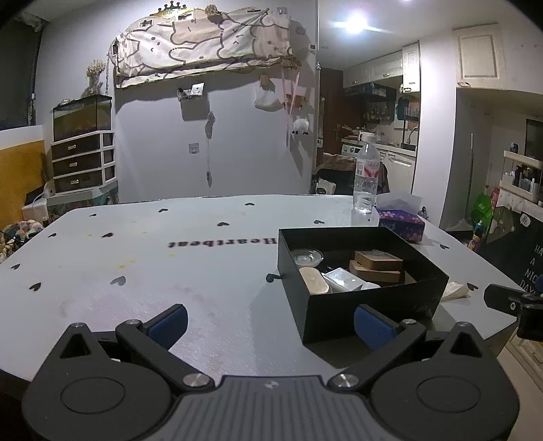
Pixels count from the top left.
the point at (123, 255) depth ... 43.5 cm
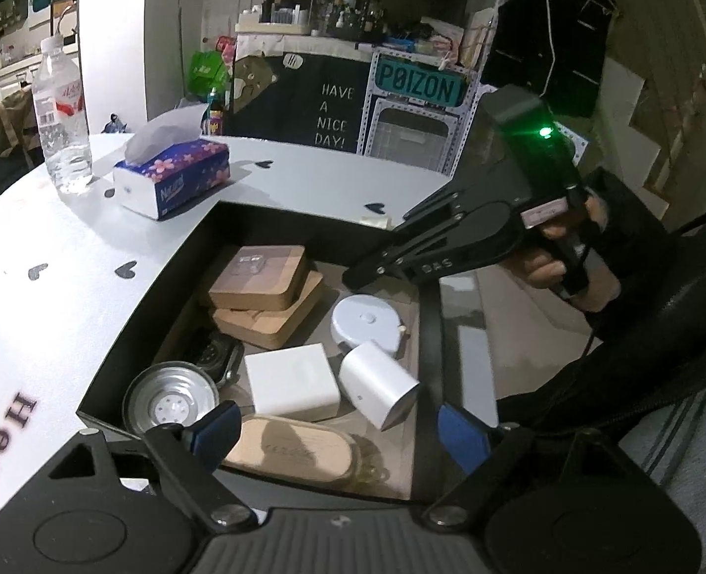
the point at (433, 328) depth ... 22.3 cm
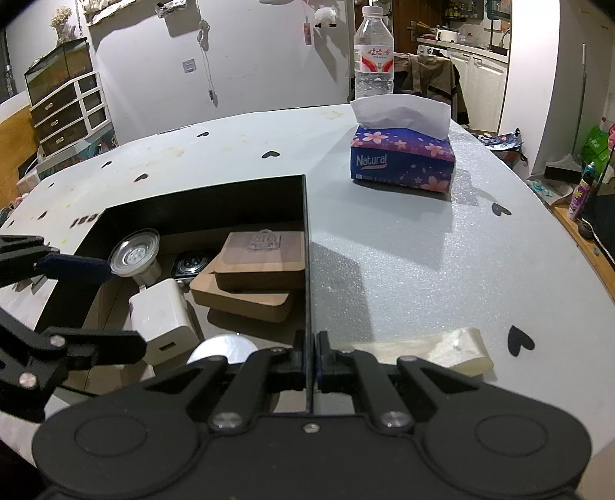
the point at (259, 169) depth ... 37.0 cm
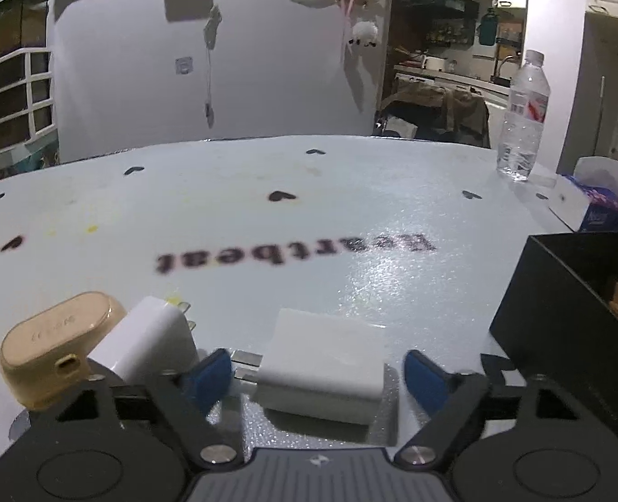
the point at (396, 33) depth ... 275.6 cm
